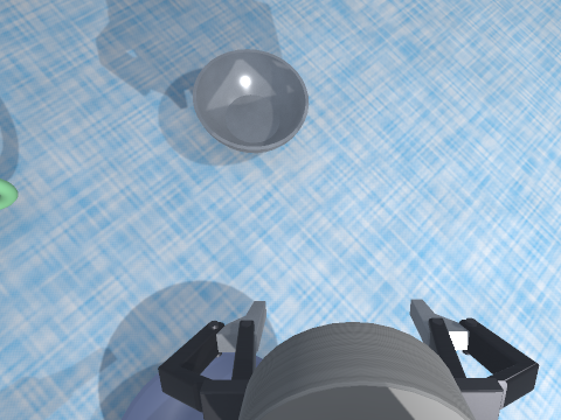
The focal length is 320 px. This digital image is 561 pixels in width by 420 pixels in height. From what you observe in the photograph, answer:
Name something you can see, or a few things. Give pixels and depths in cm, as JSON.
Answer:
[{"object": "bowl", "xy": [250, 100], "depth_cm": 32.4}]

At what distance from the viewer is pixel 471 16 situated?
15.07 inches

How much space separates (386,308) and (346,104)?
0.213 m

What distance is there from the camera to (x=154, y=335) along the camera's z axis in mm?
269

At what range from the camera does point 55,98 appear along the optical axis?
1.033ft

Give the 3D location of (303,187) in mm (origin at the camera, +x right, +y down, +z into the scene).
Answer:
(24, -22, 309)

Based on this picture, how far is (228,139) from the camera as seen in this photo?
30.3 cm

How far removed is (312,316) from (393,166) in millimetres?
172

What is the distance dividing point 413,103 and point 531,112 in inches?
5.98

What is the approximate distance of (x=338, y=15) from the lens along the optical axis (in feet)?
1.200

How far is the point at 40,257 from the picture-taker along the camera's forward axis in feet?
0.915

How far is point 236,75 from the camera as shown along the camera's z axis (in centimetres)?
31.4

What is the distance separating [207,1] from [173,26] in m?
0.049

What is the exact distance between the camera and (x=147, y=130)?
0.313m

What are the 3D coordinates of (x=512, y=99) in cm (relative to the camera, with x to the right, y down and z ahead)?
(28.0, -13.3, 35.5)
